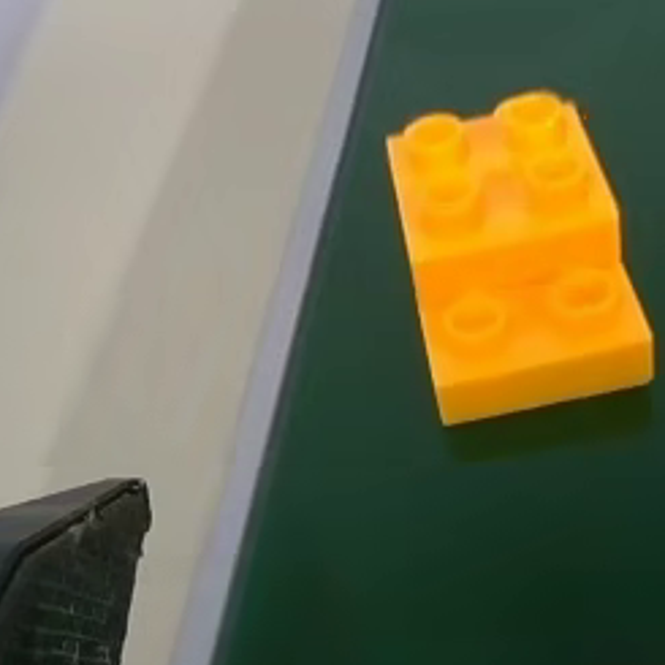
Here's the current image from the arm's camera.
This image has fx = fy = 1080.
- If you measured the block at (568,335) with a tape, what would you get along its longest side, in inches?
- 1.2 inches
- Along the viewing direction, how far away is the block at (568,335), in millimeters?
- 148 millimeters
